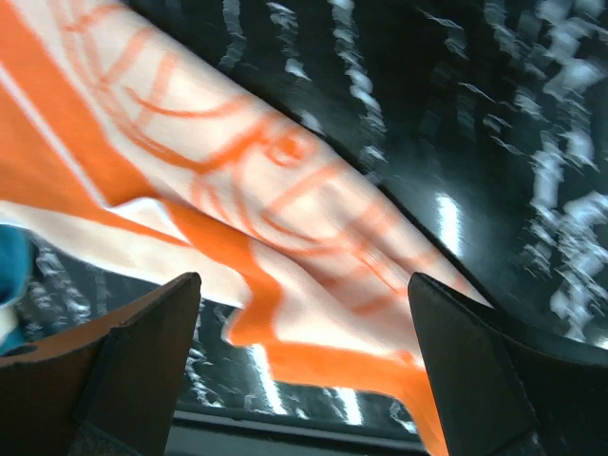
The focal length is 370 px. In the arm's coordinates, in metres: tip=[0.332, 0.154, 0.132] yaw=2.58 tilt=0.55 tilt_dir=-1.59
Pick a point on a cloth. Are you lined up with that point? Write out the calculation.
Cloth: at (142, 161)
Going straight down, the gripper lands at: (356, 198)
Offset right in the image ≈ -0.162 m
Offset up in the image ≈ 0.016 m
Image right, in the arm's axes = (cos(yaw), sin(yaw)) = (cos(2.58), sin(2.58)) = (-0.846, 0.533)
Image up, in the arm's axes = (-sin(yaw), cos(yaw)) = (-0.533, -0.846)
Move = offset right * image right + offset up * image up = -0.162 * (-0.846, 0.533) + 0.016 * (-0.533, -0.846) = (0.129, -0.100) m
Target = tip + move = (0.332, 0.154) + (0.129, -0.100) = (0.461, 0.054) m
Length of the move = sqrt(0.129^2 + (-0.100)^2) = 0.163 m
Lined up (within 0.02 m)? 0.163 >= 0.02, so no
